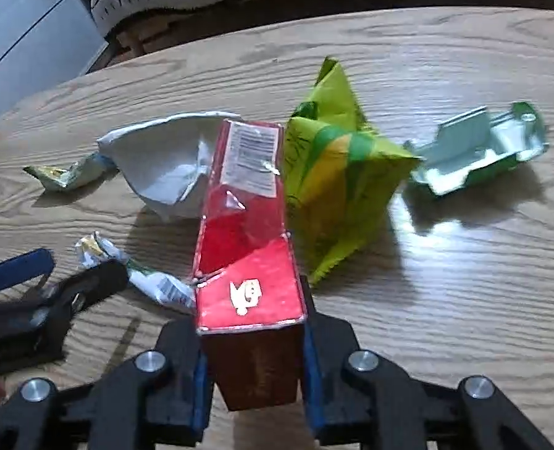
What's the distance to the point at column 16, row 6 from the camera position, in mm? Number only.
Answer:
1016
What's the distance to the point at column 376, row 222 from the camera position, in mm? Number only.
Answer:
161
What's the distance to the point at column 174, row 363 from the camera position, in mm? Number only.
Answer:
84
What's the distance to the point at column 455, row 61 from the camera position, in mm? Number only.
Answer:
238
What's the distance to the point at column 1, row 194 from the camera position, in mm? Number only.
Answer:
344
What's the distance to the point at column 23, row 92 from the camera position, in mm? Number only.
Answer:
1115
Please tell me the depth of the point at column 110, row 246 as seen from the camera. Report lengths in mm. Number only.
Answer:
222
